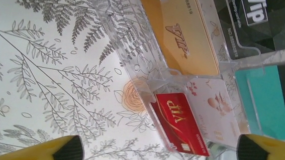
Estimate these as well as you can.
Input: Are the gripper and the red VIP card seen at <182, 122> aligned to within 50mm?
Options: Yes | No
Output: No
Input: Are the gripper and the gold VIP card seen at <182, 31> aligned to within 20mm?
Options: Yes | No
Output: No
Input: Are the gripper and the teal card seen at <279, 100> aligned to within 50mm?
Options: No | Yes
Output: No
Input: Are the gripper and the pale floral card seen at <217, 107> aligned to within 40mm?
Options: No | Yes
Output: No
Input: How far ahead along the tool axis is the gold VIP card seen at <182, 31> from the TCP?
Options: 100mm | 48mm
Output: 100mm
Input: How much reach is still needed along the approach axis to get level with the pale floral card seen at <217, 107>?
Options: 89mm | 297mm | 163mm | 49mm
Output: 89mm
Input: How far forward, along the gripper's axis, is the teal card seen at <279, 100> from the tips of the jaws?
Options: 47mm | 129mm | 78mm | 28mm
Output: 78mm
